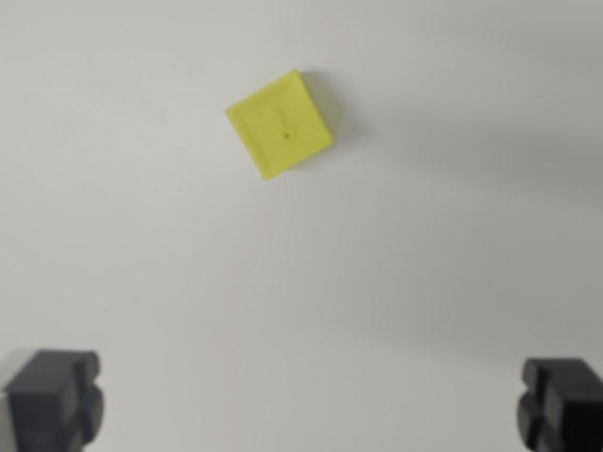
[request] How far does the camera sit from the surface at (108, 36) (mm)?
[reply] About 400 mm.
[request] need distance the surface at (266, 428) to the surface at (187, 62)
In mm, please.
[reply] I get 305 mm.
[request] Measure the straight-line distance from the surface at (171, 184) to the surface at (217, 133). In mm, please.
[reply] Straight line: 54 mm.
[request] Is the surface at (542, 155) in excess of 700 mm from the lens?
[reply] No
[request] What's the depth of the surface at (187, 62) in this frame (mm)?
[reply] 400 mm from the camera.
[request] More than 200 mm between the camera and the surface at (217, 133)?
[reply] Yes
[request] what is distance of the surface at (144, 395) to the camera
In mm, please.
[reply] Somewhere near 460 mm.
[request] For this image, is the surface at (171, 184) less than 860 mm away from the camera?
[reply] Yes
